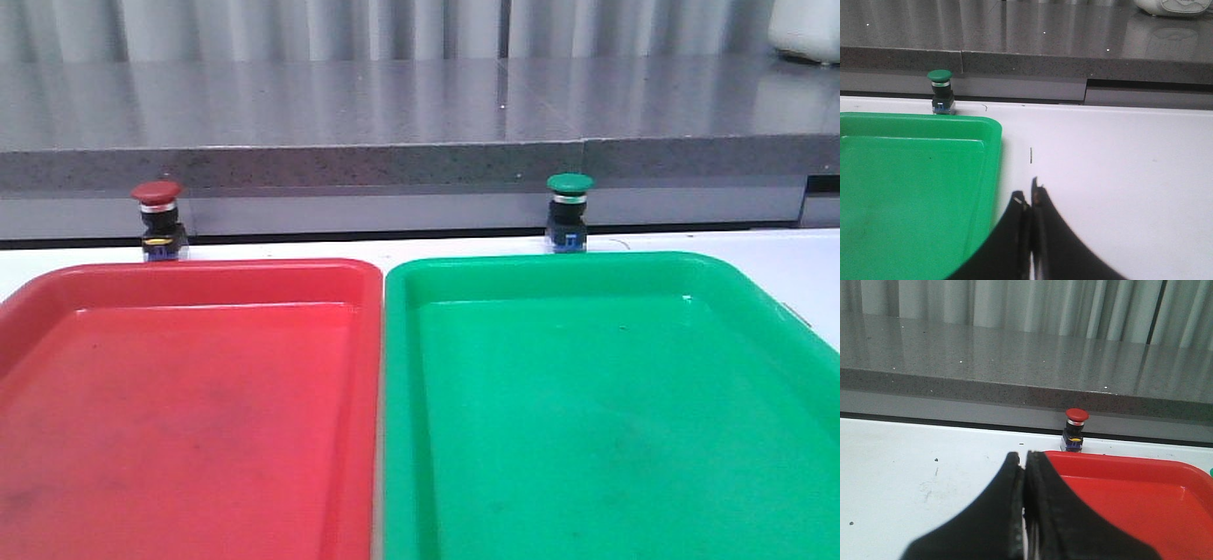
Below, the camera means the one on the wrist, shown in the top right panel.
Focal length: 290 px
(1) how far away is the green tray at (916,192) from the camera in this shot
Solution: Looks like 331 millimetres.
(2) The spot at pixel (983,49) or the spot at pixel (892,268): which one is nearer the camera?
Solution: The spot at pixel (892,268) is closer.
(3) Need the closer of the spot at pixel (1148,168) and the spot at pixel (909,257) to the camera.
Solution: I'd say the spot at pixel (909,257).
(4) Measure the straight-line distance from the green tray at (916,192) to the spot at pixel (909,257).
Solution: Looks like 84 millimetres.
